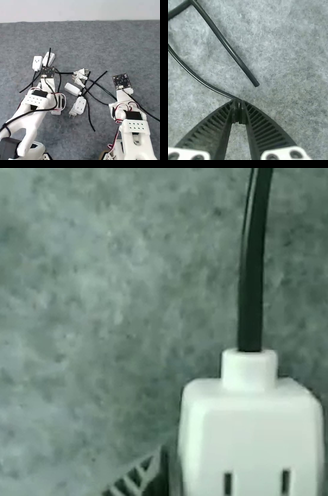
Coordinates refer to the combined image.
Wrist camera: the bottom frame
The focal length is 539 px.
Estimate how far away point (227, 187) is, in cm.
11.3
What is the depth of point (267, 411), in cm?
10.6
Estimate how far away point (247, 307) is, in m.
0.107
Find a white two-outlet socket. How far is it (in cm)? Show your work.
Location: (250, 492)
Opposite edges: (181, 481), (322, 484)
Apparent span = √((322 − 181)² + (484 − 481)²) = 141 px
Physical span ≈ 2.9 cm
Depth = focal length × physical span ÷ apparent span = 539 × 2.9 ÷ 141 = 11.1 cm
